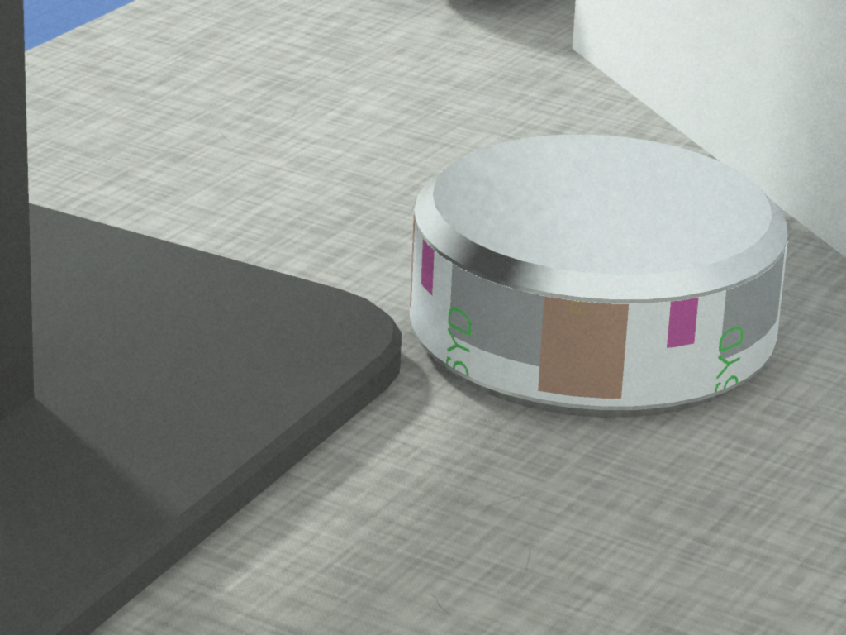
checking depth order, the can at (x=596, y=274) or the surface at (x=672, y=107) nearer the camera?
can at (x=596, y=274)
If you stretched a string from the can at (x=596, y=274) straight to the surface at (x=658, y=150), how long would it be (centimetres)? No need to be exact.
7
i need the depth for the surface at (x=83, y=511)
Report lengths in centimetres. No need to be exact.
54
